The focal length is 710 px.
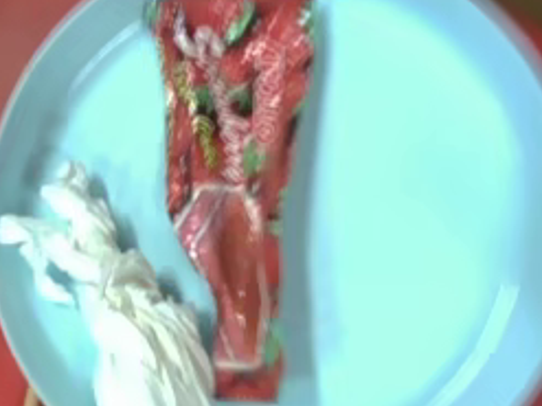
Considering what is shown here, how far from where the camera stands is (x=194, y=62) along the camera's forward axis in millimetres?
239

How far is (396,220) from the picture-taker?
0.247 m

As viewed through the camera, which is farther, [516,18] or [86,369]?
[516,18]

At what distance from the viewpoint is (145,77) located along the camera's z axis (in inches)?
9.59

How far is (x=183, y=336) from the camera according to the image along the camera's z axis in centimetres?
22.9

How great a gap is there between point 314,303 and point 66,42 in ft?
0.391

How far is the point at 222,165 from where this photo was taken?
237 millimetres

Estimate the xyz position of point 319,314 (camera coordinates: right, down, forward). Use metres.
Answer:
(0.015, 0.037, 0.243)

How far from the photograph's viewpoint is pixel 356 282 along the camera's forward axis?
24.5cm

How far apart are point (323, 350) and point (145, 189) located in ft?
0.263

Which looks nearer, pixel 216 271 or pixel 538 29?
pixel 216 271

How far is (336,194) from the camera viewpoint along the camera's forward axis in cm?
24.7

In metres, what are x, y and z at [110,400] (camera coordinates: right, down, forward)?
(-0.052, 0.064, 0.225)

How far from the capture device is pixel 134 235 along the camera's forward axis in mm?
242

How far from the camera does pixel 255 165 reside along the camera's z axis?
0.238 m

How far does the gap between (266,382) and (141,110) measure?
0.100 metres

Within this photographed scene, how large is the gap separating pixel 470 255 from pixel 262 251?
0.067 meters

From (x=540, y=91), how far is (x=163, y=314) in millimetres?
133

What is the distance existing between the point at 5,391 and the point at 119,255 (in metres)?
0.065

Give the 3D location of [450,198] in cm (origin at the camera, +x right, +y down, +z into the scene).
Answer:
(5.7, -0.1, 24.7)
